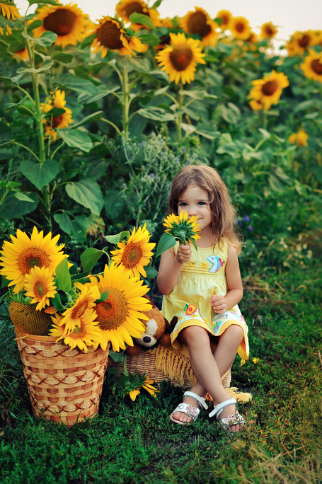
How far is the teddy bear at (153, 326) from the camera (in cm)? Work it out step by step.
Edges: (147, 295), (127, 353)
True size: about 27.9 cm
Size in the image = sqrt((147 - 127)^2 + (353 - 295)^2) = 61 px
Focal length: about 430 px
Distance = focal length * true size / size in the image = 430 * 27.9 / 61 = 196.7 cm
